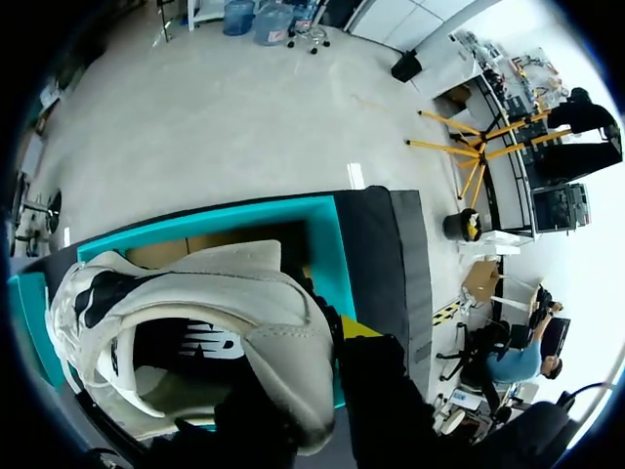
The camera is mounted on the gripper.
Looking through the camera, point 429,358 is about 48.1 centimeters away.
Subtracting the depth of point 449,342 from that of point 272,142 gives -48.4 centimeters.
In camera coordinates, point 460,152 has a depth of 130.3 centimeters.
